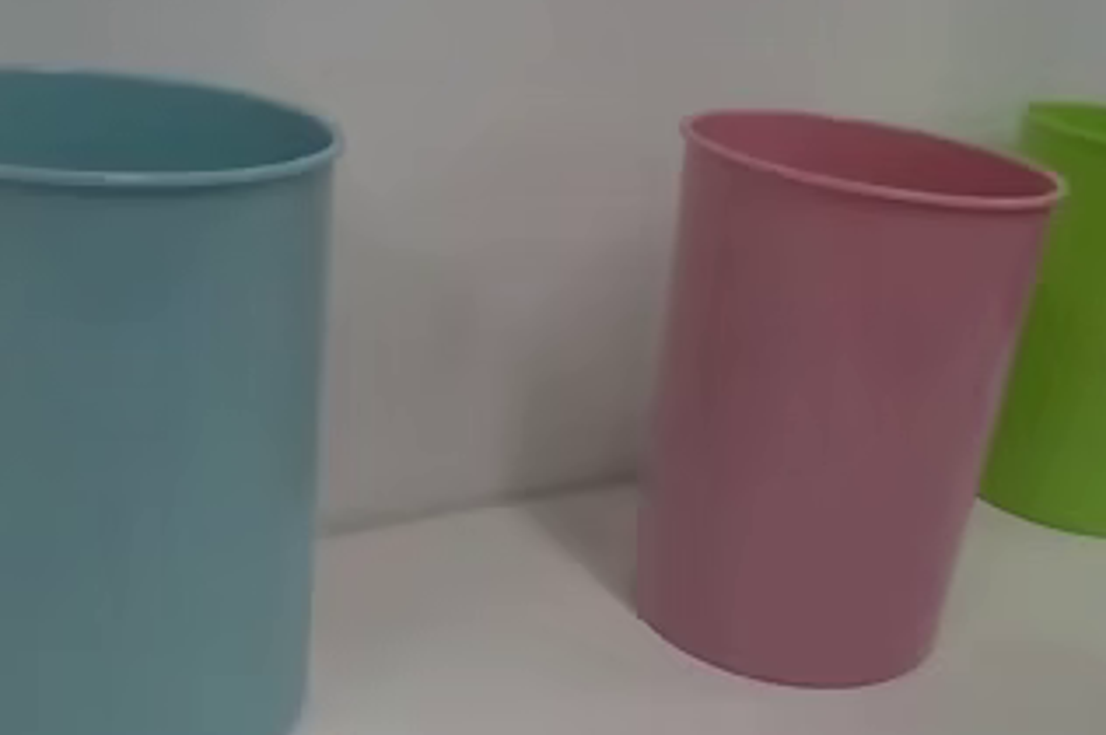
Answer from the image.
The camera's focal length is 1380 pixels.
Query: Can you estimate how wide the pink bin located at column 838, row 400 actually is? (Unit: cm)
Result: 13.3cm
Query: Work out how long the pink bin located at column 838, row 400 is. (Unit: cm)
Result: 25.9cm
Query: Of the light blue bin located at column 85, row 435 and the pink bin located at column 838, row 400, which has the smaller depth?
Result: The light blue bin
